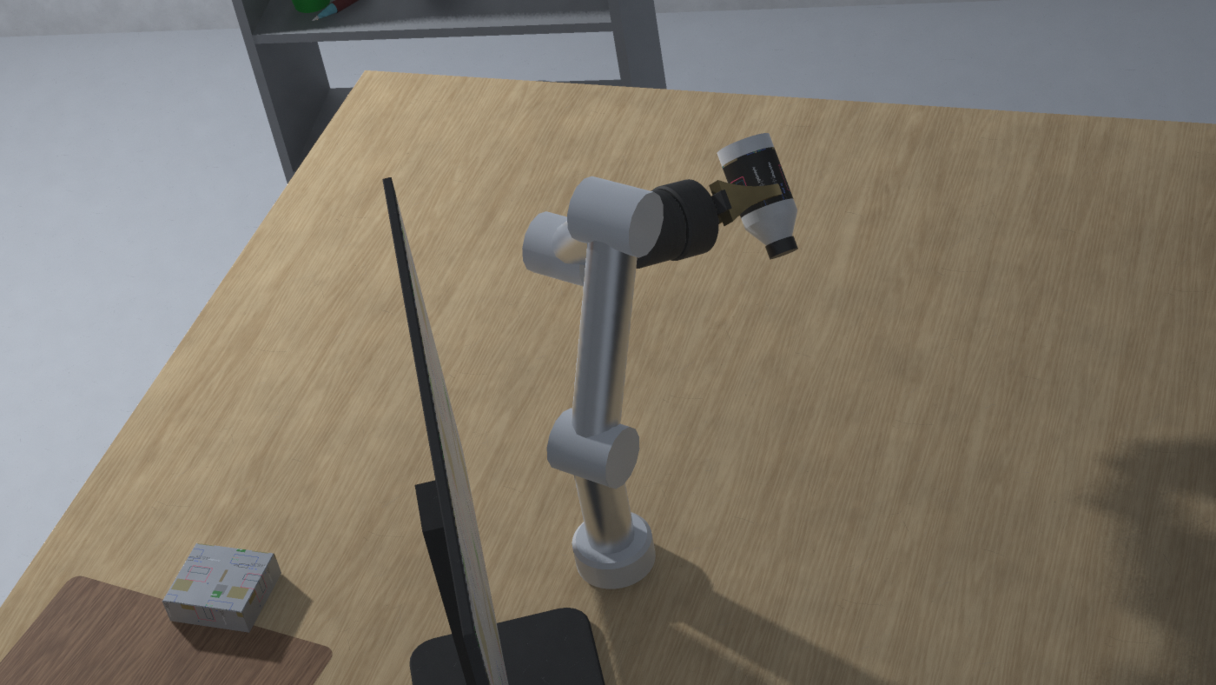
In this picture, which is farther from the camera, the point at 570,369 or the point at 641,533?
the point at 570,369

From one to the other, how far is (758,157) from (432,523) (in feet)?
1.88

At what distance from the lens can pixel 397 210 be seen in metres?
1.73

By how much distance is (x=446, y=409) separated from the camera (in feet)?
5.88

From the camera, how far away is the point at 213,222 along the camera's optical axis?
395.8 cm

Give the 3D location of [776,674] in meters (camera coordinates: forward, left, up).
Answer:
(1.828, -0.149, -0.294)

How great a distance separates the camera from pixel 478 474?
81.68 inches

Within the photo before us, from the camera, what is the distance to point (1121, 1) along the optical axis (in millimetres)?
4087

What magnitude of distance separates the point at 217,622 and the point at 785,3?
257.8cm

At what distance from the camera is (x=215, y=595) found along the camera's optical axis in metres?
1.96

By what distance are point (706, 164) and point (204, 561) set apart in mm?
781

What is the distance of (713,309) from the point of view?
2.22 m

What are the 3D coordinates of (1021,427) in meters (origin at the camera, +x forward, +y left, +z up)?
(2.015, -0.406, -0.083)

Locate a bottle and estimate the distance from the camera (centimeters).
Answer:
[763,170], 200.5 centimeters

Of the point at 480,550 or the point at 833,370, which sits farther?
the point at 833,370

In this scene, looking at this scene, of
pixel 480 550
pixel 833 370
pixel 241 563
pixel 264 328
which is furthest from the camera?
pixel 264 328

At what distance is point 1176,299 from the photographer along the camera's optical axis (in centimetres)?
212.3

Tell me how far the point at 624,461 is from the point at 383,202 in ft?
2.35
